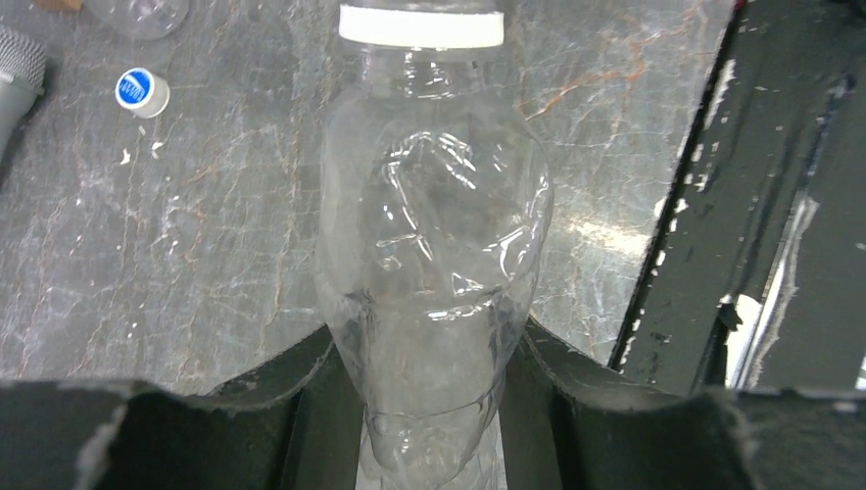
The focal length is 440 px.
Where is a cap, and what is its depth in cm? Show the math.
Location: (142, 92)
Edges: (131, 112), (152, 75)
Size in pixels = sqrt((152 - 131)^2 + (112 - 75)^2) = 43 px
Real size: about 2.9 cm
Distance from the camera = focal length * real size / size in pixels = 440 * 2.9 / 43 = 29.7 cm
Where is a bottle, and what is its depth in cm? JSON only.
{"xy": [437, 191], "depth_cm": 7.8}
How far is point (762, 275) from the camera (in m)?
0.245
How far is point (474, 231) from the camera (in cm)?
8.0
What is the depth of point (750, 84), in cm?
25.9
